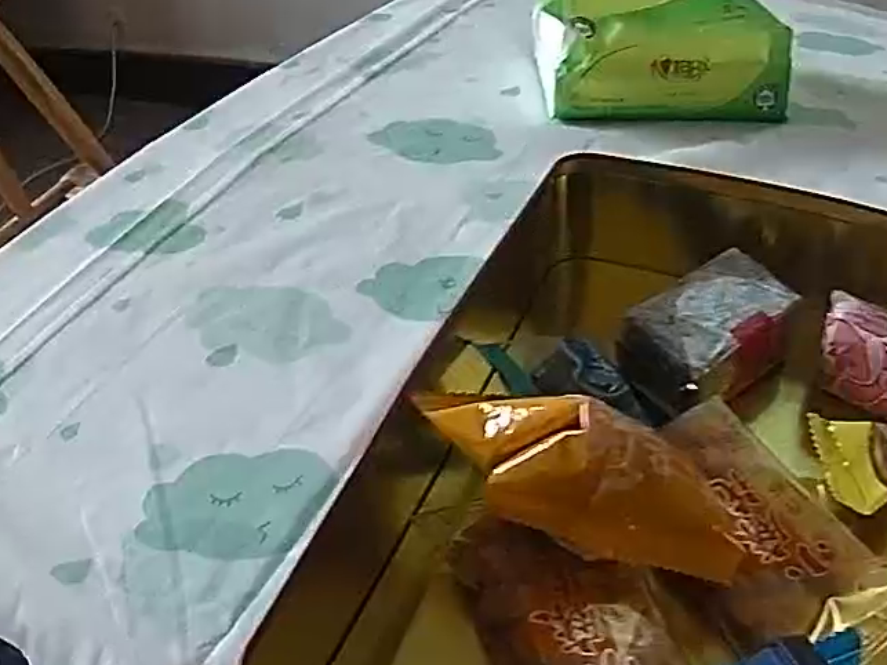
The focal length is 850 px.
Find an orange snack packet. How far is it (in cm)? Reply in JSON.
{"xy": [589, 478], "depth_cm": 19.2}
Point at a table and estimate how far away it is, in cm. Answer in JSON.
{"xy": [148, 346], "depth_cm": 32.7}
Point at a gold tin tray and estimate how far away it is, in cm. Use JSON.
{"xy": [617, 209], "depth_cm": 30.7}
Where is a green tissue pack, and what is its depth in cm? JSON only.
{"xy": [658, 43], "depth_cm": 39.8}
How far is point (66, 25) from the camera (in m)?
2.082
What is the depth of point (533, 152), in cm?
40.7
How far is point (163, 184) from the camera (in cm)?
42.5
